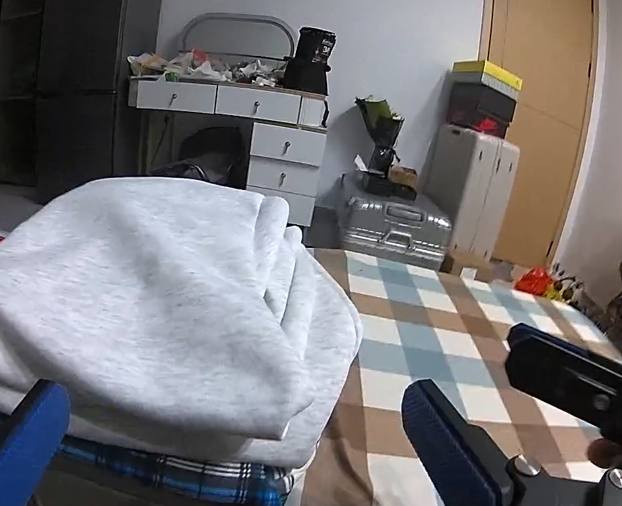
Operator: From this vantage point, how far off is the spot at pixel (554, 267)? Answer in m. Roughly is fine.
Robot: Roughly 2.12 meters.
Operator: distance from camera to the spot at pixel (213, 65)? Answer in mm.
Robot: Roughly 1560 millimeters.
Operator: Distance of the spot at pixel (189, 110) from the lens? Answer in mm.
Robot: Roughly 1514 millimeters.
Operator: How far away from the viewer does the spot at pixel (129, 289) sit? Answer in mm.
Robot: Roughly 160 millimeters.
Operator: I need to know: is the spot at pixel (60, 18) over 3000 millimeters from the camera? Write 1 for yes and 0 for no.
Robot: 0
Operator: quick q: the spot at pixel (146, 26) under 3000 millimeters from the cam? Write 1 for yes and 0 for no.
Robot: 1
